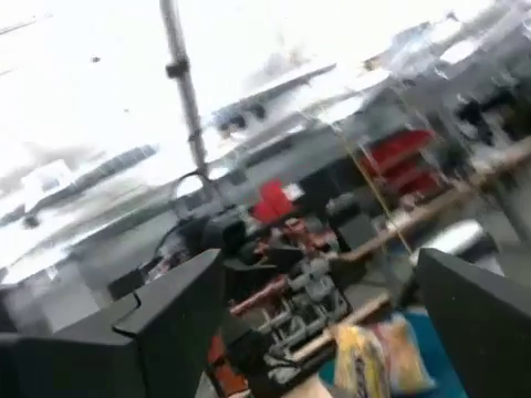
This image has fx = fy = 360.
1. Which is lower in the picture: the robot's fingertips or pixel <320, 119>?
In the picture, the robot's fingertips appear lower than pixel <320, 119>.
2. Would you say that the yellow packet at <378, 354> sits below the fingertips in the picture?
Yes.
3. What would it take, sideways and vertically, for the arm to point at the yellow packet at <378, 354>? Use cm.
Approximately 11.1 cm to the right and 29.5 cm down.
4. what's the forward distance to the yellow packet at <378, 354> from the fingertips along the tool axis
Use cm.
About 27.2 cm, forward only.
